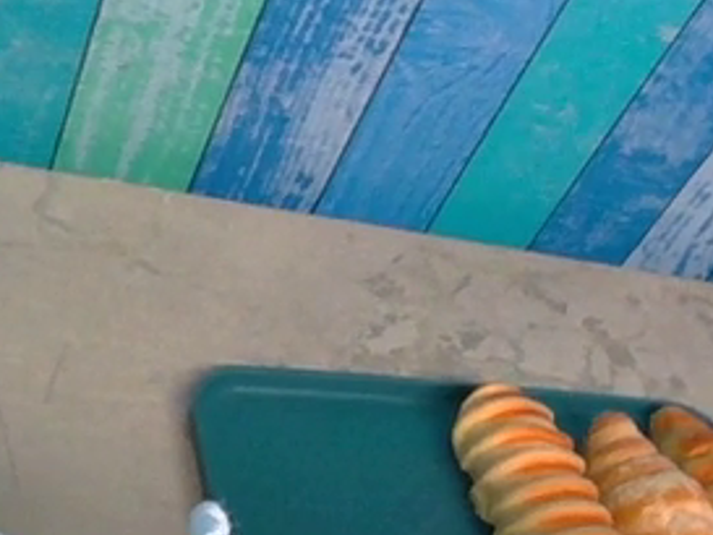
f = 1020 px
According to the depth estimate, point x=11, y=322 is 51.6 centimeters from the camera.
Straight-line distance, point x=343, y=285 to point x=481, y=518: 17.8 centimeters.
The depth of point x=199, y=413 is 52.0 centimeters.
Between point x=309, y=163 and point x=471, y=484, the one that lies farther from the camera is point x=309, y=163.
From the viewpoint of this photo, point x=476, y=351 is 67.0 centimeters away.
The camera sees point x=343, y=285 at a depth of 66.0 centimeters.
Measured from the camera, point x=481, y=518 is 55.4 centimeters away.
